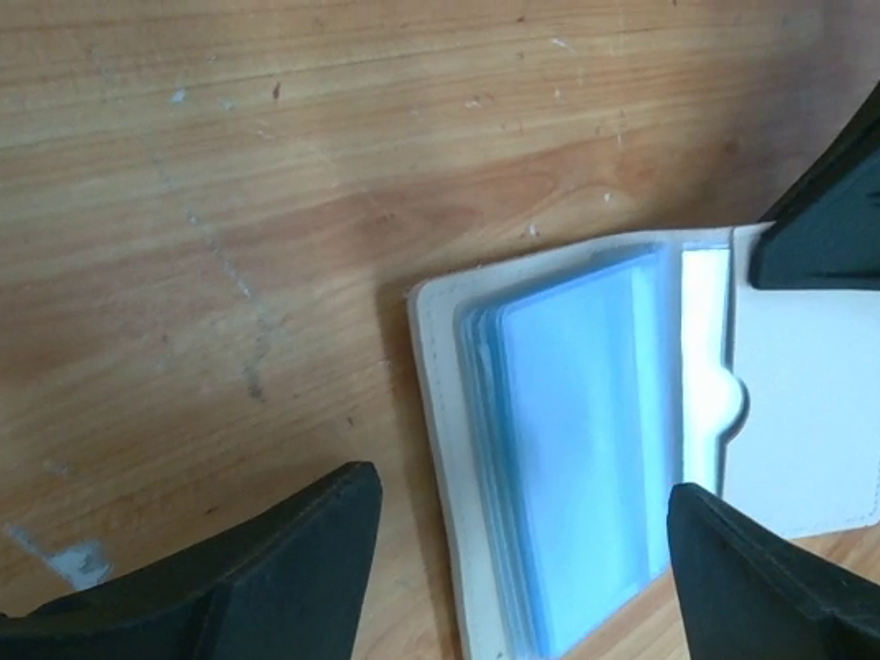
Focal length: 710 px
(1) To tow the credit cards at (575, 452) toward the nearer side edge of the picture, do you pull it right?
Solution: yes
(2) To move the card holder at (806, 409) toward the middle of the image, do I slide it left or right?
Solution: left
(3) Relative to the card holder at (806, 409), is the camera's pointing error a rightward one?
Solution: no
